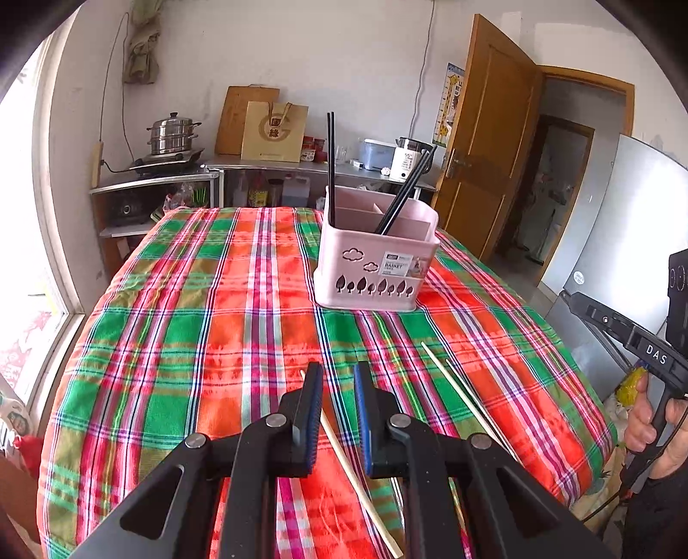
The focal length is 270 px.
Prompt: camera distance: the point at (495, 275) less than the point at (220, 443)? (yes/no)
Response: No

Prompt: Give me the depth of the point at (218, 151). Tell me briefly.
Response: The camera is 123.2 cm from the point at (218, 151).

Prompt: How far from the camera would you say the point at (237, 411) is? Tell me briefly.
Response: Approximately 20.7 cm.

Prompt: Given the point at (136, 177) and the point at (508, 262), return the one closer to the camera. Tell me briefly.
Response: The point at (136, 177) is nearer.

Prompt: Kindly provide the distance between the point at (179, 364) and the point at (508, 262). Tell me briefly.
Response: I'd say 343.4 cm.

